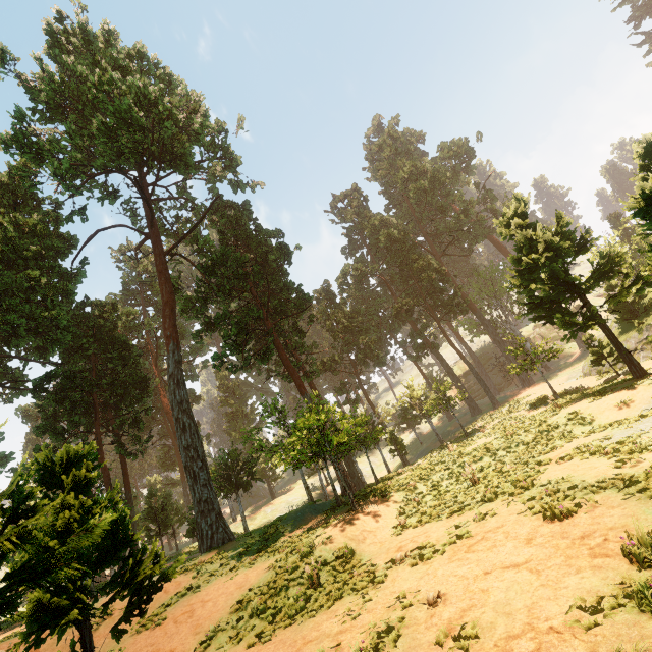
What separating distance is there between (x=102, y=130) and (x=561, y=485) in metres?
32.1

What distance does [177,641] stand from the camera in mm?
10469

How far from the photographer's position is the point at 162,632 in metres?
11.3

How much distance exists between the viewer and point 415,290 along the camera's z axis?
140ft

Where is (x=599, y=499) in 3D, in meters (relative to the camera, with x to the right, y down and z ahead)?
(6.50, 4.13, 7.75)

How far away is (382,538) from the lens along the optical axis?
12359 mm

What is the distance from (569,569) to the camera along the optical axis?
5.86 metres

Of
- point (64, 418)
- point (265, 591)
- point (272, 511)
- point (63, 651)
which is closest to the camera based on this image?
point (265, 591)

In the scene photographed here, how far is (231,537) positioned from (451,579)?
15544mm

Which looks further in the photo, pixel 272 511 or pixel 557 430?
pixel 272 511

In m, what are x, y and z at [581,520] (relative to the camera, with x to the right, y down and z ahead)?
(5.69, 4.33, 7.27)

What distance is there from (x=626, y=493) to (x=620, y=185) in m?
103

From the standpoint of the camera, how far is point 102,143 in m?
23.8

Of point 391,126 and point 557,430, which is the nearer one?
point 557,430

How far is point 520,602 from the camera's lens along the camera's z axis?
18.4 ft

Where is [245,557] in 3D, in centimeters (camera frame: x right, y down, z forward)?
(-372, 1064, 1497)

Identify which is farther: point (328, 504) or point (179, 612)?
point (328, 504)

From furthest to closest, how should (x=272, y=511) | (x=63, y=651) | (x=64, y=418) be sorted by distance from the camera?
(x=272, y=511) → (x=64, y=418) → (x=63, y=651)

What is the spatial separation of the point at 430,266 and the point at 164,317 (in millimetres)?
30973

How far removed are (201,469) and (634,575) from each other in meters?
20.2

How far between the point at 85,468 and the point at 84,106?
113 ft

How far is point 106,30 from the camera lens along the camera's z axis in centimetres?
3228

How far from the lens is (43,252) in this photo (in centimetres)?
2636
